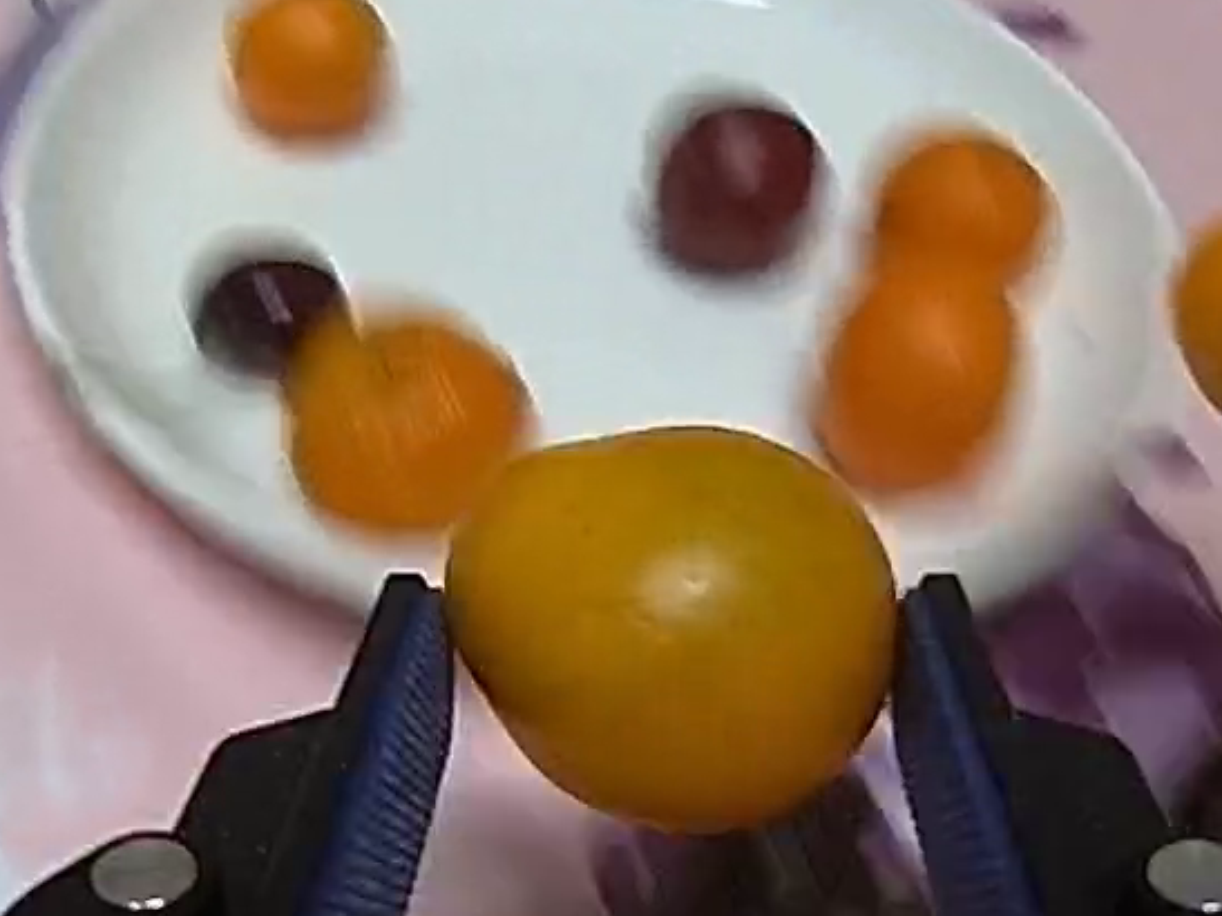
<question>Which direction should the dark red fruit at column 742, row 173 be pushed, toward the camera or away from the camera, so it ends up the same distance from the lens as the small yellow-green round fruit at column 666, row 606?</question>
<answer>Toward the camera</answer>
<question>If the items were listed from top to bottom as they appear in the image, would the dark red fruit at column 742, row 173 come before the small yellow-green round fruit at column 666, row 606?</question>
<answer>Yes</answer>
<question>If you set aside whichever of the small yellow-green round fruit at column 666, row 606 and the dark red fruit at column 742, row 173 is farther from the camera, is the dark red fruit at column 742, row 173 what remains?</question>
<answer>No</answer>
